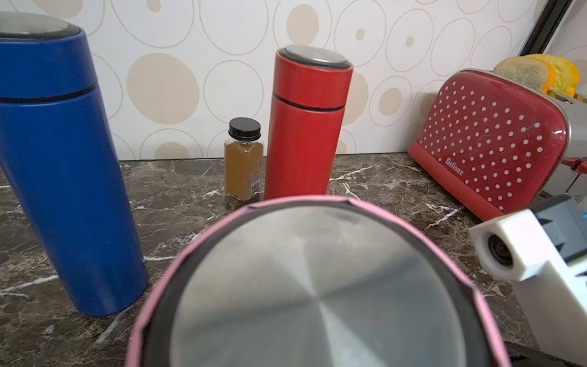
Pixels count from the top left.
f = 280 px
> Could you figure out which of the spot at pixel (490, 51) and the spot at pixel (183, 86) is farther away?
spot at pixel (490, 51)
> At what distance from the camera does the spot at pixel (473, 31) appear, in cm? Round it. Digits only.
58
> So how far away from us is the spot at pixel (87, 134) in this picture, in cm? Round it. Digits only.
19
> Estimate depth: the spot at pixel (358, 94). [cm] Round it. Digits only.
59
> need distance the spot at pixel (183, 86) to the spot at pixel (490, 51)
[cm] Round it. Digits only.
65
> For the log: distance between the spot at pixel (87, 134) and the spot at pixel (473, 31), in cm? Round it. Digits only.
70
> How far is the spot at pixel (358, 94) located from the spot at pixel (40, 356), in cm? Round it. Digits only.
58
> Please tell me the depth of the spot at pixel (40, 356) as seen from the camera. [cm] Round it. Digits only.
23
